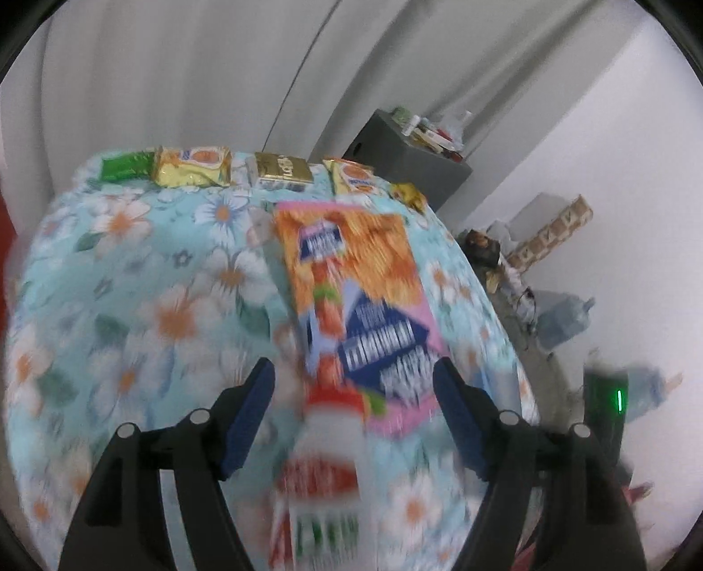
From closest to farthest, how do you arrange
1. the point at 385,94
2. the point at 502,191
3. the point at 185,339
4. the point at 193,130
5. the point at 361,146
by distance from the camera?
the point at 185,339, the point at 193,130, the point at 385,94, the point at 361,146, the point at 502,191

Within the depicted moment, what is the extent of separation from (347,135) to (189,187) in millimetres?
927

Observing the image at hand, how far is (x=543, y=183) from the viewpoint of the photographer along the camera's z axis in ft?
4.31

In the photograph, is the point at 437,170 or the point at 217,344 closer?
the point at 217,344

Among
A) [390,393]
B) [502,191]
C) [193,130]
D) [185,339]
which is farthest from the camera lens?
[502,191]

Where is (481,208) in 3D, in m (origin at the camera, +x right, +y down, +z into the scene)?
(0.714, -0.428, 1.353)

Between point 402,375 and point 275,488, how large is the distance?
0.435 ft

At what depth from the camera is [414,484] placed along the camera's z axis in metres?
0.17

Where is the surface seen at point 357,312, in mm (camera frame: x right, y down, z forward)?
(5, 21, 211)

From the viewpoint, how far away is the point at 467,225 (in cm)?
146.6

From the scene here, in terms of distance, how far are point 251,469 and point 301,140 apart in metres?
1.02

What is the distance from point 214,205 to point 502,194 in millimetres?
1499

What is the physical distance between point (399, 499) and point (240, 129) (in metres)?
1.02

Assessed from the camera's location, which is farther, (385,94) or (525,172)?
(525,172)

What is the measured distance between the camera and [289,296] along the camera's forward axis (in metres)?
0.22

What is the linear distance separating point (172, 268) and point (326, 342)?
130 mm

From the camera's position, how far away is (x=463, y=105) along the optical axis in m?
1.12

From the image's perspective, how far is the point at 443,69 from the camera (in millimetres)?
888

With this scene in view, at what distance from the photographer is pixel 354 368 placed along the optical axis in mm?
197

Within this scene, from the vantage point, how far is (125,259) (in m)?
0.16

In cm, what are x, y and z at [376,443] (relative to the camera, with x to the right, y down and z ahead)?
(1.9, 11.6, 18.0)

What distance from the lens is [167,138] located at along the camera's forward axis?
0.66 m

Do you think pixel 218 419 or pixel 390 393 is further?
pixel 390 393
